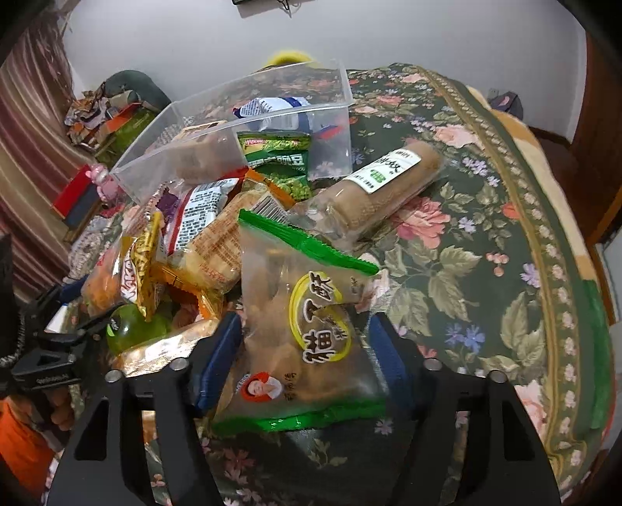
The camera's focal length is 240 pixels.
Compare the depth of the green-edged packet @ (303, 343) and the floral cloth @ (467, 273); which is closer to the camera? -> I'd say the green-edged packet.
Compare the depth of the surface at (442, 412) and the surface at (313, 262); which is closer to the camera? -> I'd say the surface at (442, 412).
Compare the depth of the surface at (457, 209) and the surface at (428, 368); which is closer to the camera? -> I'd say the surface at (428, 368).
